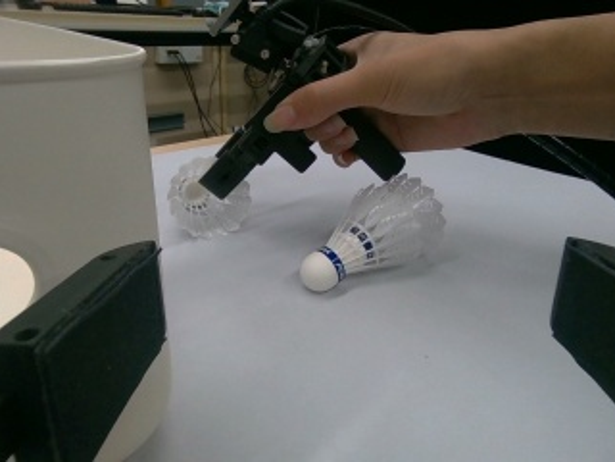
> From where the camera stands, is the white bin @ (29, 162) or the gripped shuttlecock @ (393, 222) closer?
The white bin is the nearer one.
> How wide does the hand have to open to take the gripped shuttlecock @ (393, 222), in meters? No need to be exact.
Around 0.05 meters, I'd say.
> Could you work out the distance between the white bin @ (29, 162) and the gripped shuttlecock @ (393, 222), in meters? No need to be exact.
It comes to 0.23 meters.
